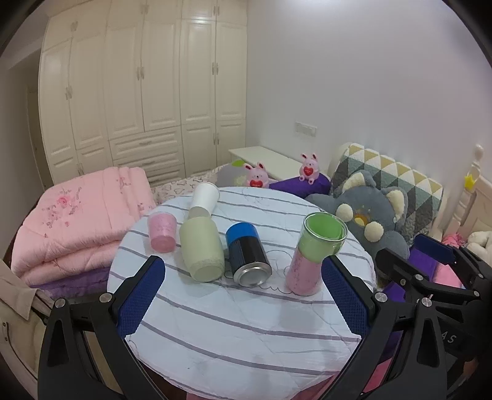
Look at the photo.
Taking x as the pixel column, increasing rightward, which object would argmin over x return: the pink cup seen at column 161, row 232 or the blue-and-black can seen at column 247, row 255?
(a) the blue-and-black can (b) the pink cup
(b)
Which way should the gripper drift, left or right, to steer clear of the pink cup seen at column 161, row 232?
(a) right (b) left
(a)
